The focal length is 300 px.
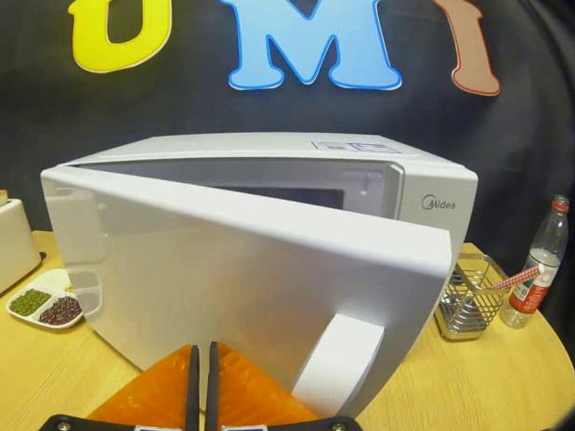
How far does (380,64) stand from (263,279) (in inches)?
22.65

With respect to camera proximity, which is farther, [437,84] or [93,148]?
[93,148]

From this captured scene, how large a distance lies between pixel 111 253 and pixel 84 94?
61.2 cm

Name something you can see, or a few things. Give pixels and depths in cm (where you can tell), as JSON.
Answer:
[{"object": "wire mesh holder", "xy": [466, 304]}, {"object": "microwave door", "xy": [239, 280], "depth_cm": 12.8}, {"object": "white handle", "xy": [341, 364], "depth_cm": 9.5}, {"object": "clear bottle", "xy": [550, 241]}, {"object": "white divided dish", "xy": [48, 299], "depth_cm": 35.4}, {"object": "white microwave", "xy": [349, 178], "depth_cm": 22.9}]

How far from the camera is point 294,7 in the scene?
0.48 meters

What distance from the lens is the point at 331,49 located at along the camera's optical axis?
0.52m

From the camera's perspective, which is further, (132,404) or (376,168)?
(376,168)

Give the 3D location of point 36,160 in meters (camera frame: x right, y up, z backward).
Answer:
(-0.631, 0.179, -0.577)

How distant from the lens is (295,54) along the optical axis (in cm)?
52.6

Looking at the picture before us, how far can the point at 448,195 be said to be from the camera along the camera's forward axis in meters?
0.21

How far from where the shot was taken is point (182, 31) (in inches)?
20.07

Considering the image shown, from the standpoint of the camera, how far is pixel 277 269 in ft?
0.38

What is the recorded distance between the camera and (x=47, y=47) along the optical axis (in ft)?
1.57

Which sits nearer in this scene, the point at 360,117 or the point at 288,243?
the point at 288,243

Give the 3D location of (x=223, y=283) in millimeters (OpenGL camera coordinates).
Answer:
(-28, -36, -133)

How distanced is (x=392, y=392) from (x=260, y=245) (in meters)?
0.27

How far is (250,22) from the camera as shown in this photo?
1.647ft

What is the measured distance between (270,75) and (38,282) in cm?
63.6
